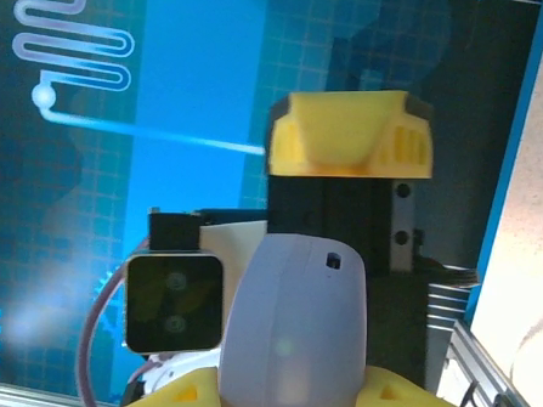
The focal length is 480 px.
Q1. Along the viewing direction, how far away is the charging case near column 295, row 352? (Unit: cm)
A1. Roughly 7.8 cm

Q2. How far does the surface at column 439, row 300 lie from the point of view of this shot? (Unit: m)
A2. Roughly 0.800 m

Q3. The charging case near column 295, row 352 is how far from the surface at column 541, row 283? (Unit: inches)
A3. Roughly 22.7 in

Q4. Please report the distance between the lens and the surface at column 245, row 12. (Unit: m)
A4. Roughly 0.761 m

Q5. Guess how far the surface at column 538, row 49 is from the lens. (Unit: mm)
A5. Roughly 700 mm

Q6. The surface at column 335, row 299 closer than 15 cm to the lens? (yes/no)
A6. Yes

